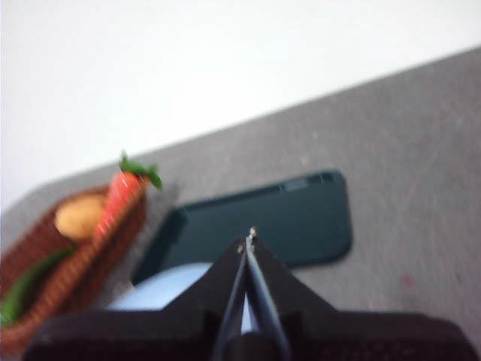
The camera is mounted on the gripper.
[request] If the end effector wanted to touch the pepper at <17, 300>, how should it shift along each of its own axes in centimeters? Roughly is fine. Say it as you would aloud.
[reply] left by twenty-eight centimetres, then down by twenty-two centimetres, then forward by twenty-three centimetres
